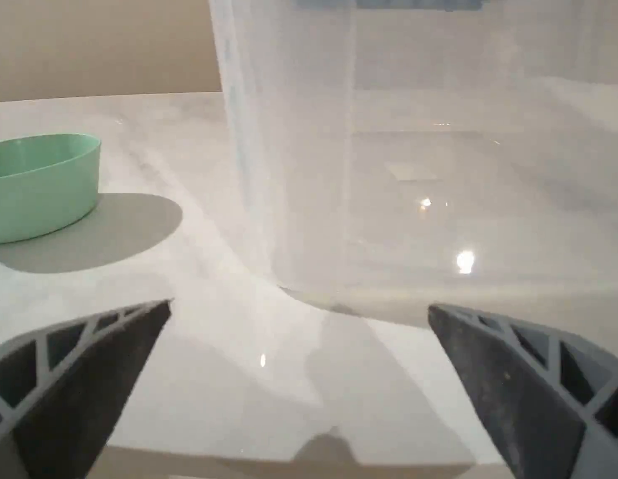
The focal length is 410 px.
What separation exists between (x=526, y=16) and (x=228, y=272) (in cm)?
17.3

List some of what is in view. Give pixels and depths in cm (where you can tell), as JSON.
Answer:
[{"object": "green bowl", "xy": [16, 187], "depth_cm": 21.4}, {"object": "clear plastic tub", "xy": [529, 131]}]

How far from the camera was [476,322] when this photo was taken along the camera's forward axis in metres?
0.092

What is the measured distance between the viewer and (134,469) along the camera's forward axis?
0.120 m

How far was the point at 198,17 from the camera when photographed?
1039 mm

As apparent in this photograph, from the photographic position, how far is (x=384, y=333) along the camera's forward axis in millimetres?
170

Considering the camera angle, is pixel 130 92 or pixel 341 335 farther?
pixel 130 92

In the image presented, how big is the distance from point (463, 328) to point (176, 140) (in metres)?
0.455

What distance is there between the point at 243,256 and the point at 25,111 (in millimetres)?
761

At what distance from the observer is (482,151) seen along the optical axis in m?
0.155

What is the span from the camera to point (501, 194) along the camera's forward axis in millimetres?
166

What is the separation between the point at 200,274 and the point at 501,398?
0.161 meters

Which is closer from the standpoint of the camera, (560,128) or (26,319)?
(560,128)

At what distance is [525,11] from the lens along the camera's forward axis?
0.416 ft

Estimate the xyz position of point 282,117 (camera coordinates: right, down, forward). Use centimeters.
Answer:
(-1.0, -4.4, 14.6)

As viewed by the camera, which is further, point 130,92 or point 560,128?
point 130,92

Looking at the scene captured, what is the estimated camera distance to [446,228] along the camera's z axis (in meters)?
0.175

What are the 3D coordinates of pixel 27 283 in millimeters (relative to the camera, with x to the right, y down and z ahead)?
(-147, 25, 201)
